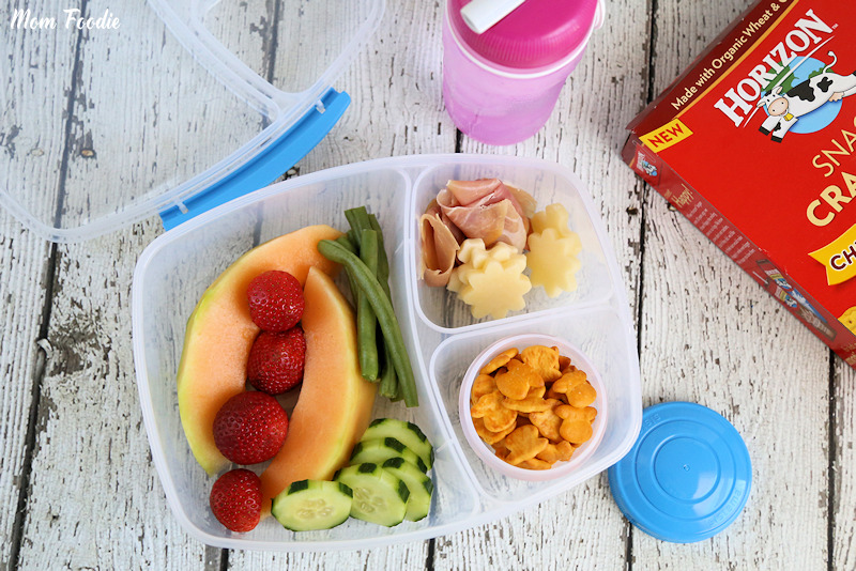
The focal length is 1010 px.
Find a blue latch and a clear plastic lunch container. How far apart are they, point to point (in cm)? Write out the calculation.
Blue latch: pixel (265, 160), depth: about 47.7 cm
Clear plastic lunch container: pixel (418, 322), depth: about 47.7 cm
Gap in the image plane: about 10.5 cm
Depth gap = 47.7 - 47.7 = 0.0 cm
Distance = sqrt(gap in the image plane^2 + depth gap^2) = sqrt(10.5^2 + 0.0^2) = 10.5 cm
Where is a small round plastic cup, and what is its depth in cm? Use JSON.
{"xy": [489, 450], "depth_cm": 47.0}
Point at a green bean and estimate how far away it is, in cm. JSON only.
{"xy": [380, 312], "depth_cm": 46.3}
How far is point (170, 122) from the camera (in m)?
0.491
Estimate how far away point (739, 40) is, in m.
0.478
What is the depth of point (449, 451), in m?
0.460
